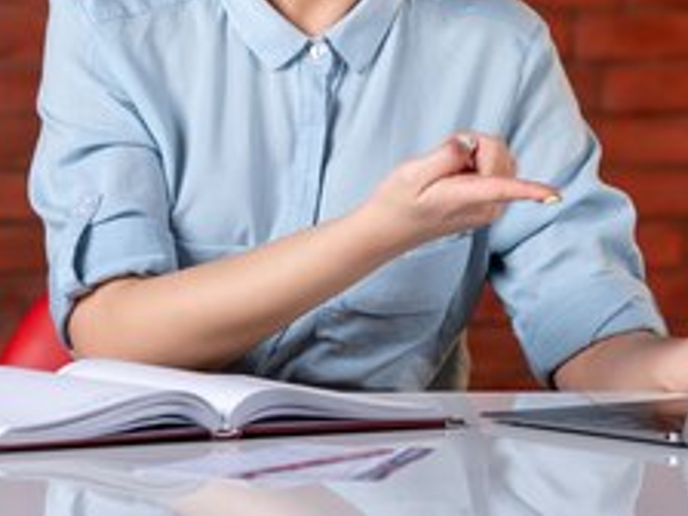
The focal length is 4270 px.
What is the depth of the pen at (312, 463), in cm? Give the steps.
Edges: (238, 471), (414, 461)
Real size parallel to the image plane ≈ 10.9 cm
Size in the image = √((414 - 238)² + (471 - 461)²) = 176 px
Depth = focal length · real size / size in the image = 4270 · 10.9 / 176 = 264.4 cm
